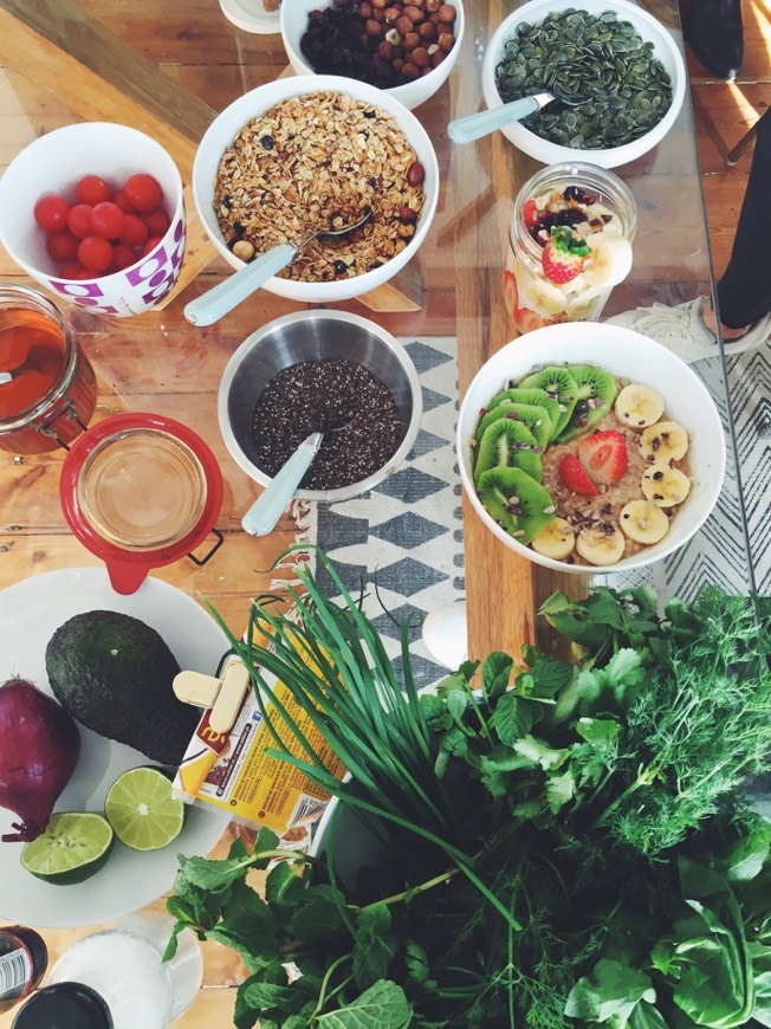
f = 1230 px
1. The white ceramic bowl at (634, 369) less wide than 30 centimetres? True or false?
true
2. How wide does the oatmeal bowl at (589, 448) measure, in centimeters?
That'd be about 16.4 centimetres.
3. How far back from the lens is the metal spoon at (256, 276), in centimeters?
Roughly 73.5 centimetres from the viewpoint.
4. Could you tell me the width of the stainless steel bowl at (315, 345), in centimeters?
Somewhere near 12.9 centimetres.
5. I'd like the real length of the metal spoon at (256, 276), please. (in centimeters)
12.7 centimetres end to end.
